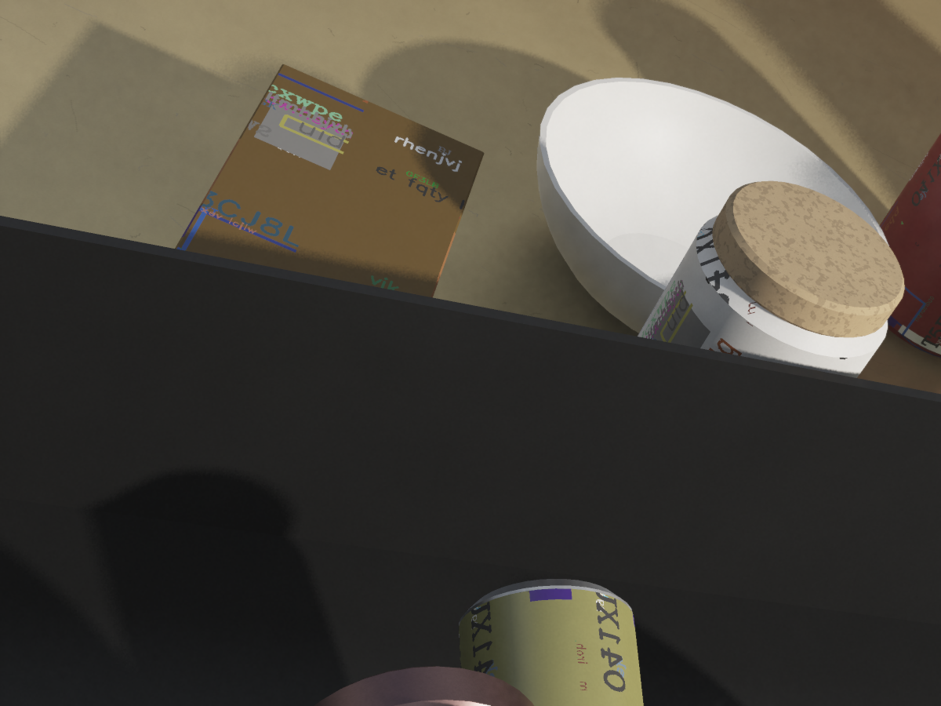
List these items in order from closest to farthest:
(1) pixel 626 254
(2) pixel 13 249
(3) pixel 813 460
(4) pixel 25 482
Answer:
1. (2) pixel 13 249
2. (4) pixel 25 482
3. (3) pixel 813 460
4. (1) pixel 626 254

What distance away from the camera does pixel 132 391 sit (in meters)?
0.565

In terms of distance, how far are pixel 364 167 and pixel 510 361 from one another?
15.9 centimetres

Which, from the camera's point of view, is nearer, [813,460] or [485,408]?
[485,408]

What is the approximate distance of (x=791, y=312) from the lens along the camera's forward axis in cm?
62.0

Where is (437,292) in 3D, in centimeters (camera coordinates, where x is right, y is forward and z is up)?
(-1.4, 76.5, 2.6)

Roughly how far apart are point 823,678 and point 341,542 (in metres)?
0.196

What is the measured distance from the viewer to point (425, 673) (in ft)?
1.434

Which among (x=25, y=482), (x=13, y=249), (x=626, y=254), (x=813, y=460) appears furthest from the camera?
(x=626, y=254)

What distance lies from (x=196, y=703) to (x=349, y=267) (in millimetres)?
179

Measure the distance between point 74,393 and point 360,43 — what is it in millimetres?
377

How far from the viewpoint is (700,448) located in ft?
2.048

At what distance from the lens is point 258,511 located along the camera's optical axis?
61.4cm

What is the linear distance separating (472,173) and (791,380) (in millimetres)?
187

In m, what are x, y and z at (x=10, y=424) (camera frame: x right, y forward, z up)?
(-0.149, 0.568, -0.023)

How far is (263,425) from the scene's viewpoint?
23.02 inches

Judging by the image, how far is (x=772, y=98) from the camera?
1.012m

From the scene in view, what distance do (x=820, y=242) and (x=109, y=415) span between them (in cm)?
26.4

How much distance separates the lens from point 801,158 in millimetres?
860

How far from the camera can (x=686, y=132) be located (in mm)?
867

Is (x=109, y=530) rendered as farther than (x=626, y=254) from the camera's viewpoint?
No

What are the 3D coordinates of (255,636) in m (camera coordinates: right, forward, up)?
(-0.072, 0.588, -0.095)

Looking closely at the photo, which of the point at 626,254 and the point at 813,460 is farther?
the point at 626,254
